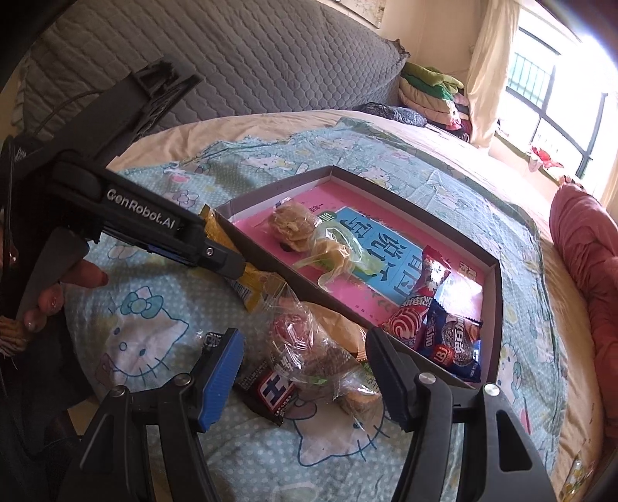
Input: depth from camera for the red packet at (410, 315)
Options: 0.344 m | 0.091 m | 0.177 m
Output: 0.177 m
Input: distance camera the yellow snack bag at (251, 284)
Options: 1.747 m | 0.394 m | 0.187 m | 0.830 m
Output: 0.187 m
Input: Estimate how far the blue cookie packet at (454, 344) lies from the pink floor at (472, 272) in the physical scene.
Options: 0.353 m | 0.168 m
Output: 0.168 m
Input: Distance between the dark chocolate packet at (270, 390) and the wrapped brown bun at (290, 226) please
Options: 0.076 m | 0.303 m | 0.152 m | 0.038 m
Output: 0.152 m
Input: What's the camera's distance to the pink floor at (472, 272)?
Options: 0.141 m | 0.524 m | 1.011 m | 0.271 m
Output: 0.271 m
